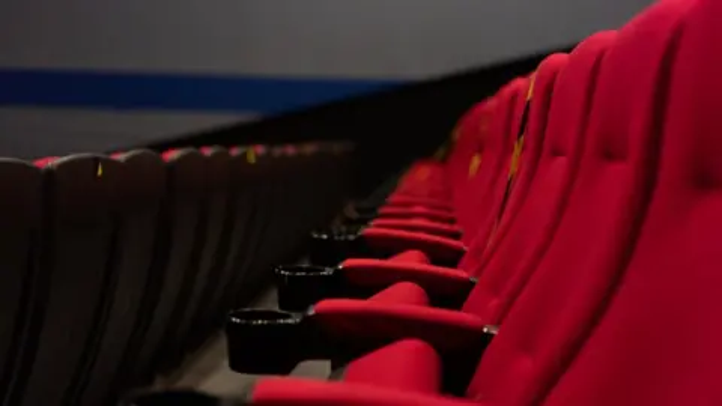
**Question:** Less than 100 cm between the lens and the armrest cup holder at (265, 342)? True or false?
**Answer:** false

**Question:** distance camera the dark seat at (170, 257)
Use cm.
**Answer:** Looks like 321.8 cm.

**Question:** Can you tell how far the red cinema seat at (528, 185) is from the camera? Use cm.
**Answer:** It's roughly 257.0 cm from the lens.

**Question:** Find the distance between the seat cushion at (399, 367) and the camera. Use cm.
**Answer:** Somewhere near 209.7 cm.

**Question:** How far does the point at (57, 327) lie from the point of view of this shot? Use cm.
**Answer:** Estimated at 249.6 cm.

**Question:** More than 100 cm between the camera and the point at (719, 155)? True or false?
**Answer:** true

